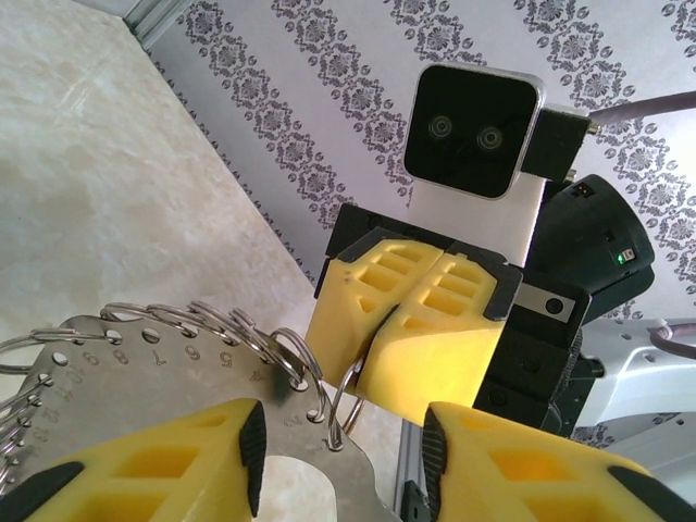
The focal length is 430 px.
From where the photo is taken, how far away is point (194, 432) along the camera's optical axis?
0.075m

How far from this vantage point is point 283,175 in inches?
27.43

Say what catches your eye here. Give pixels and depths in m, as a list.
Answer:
- silver plate (141, 381): 0.106 m

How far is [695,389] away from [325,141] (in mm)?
543

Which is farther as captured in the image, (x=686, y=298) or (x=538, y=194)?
(x=686, y=298)

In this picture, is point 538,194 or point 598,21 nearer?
point 538,194

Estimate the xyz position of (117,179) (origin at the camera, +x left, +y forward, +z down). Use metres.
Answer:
(0.210, 0.402, -0.080)

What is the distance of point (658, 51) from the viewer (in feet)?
1.803

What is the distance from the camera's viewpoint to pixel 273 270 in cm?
56.2

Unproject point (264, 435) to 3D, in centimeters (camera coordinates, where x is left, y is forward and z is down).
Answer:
(1.7, 9.4, 3.8)

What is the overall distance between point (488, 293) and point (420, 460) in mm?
566

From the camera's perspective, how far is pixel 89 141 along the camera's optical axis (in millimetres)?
398

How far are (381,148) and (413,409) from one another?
59.3 centimetres

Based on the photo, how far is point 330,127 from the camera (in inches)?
26.06

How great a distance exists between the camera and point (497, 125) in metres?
0.147

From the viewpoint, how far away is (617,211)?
0.207 metres

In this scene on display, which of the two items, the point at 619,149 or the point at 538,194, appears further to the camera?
the point at 619,149

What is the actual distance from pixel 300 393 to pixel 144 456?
0.040 m
